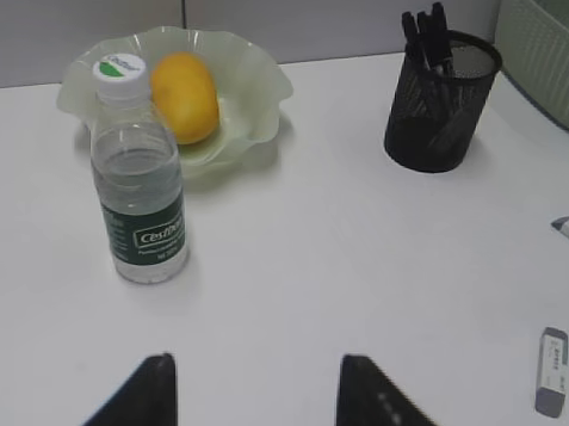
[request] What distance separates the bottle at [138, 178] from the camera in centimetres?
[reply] approx. 34.8 centimetres
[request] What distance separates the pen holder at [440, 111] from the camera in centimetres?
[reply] approx. 48.0 centimetres
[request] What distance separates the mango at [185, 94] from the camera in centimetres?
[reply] approx. 51.0 centimetres
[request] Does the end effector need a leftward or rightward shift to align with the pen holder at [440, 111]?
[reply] right
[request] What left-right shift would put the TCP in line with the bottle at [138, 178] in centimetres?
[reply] left by 6.5 centimetres
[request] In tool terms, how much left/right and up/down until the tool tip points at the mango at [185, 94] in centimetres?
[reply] left by 5.5 centimetres, then up by 0.8 centimetres
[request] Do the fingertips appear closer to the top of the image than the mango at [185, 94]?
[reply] no
